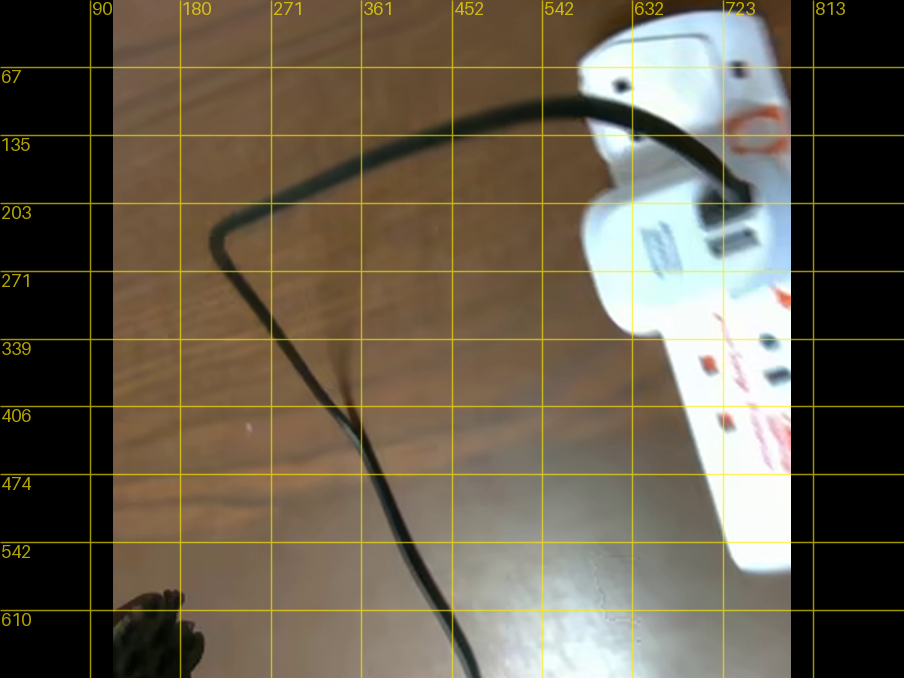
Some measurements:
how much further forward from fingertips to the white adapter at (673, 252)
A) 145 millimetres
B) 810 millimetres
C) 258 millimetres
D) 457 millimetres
A) 145 millimetres
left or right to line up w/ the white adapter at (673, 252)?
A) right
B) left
A) right
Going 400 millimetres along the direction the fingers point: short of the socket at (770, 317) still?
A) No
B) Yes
A) No
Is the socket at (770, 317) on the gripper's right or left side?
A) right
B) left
A) right
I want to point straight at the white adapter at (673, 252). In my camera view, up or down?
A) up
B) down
A) up
